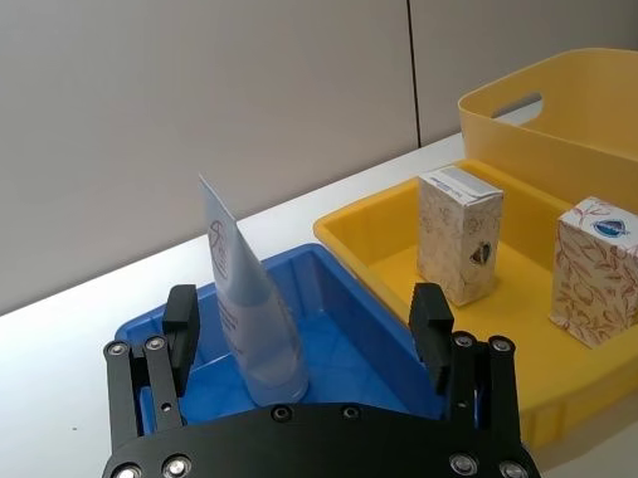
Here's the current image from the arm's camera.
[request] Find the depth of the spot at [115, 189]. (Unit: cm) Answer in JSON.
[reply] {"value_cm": 49.6}
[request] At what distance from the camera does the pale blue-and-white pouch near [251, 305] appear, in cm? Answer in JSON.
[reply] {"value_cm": 29.6}
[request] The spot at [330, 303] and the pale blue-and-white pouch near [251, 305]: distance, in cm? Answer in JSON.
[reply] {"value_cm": 13.5}
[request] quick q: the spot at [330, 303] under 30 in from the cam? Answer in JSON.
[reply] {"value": true}
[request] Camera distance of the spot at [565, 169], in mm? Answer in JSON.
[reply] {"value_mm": 399}
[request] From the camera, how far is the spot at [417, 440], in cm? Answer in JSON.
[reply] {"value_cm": 11.7}
